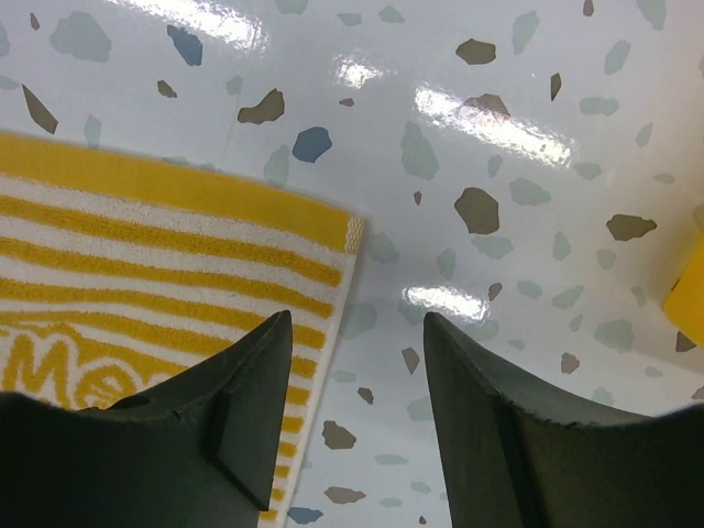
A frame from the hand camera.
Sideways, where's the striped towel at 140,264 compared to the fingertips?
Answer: Left 9 cm.
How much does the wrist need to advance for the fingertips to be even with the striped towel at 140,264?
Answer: Roughly 4 cm.
